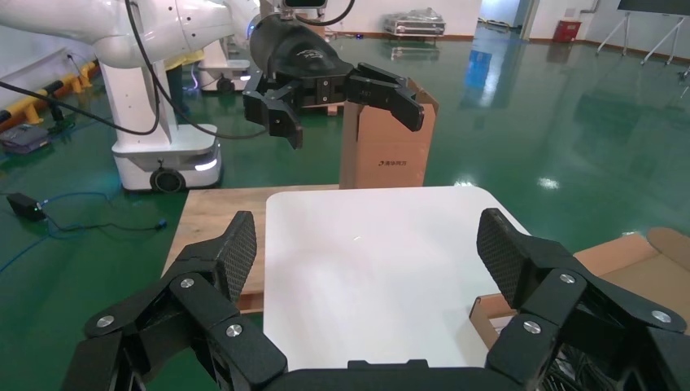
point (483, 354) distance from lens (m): 0.5
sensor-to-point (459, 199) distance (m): 0.9
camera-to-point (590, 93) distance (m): 4.0
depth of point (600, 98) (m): 3.8
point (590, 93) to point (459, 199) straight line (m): 4.2
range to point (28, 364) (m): 1.2
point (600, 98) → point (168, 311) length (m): 4.8
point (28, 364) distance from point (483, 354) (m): 1.6
